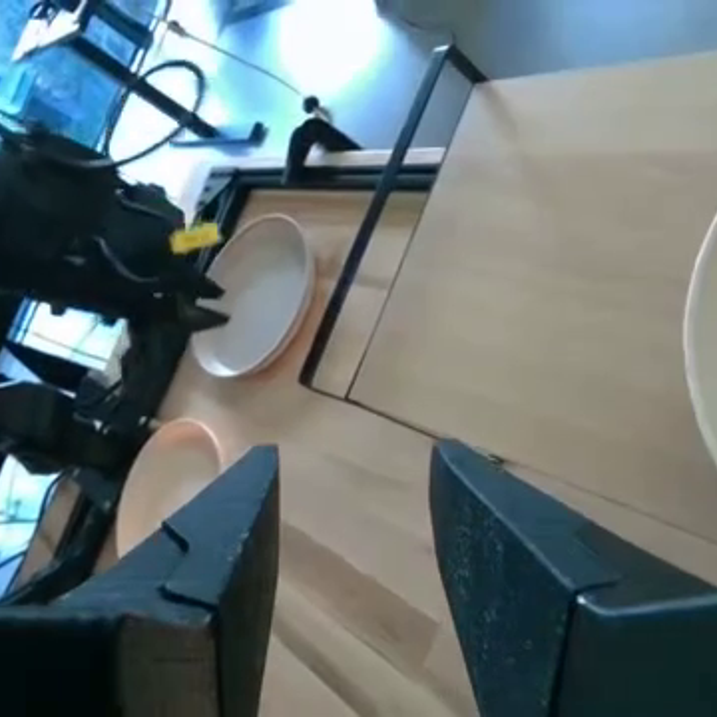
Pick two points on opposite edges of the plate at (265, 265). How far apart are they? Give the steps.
Physical span ≈ 18.4 cm
Edges: (238, 374), (275, 215)
Span in the image = √((275 − 238)² + (374 − 215)²) = 163 px
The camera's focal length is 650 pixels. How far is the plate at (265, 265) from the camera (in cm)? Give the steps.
Distance from the camera = focal length × physical span ÷ span in the image = 650 × 18.4 ÷ 163 = 73.4 cm
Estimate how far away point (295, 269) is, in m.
0.687
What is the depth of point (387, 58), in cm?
215.7
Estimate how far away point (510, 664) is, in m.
0.073
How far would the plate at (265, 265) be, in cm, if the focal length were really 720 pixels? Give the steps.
Distance from the camera = focal length × physical span ÷ span in the image = 720 × 18.4 ÷ 163 = 81.3 cm
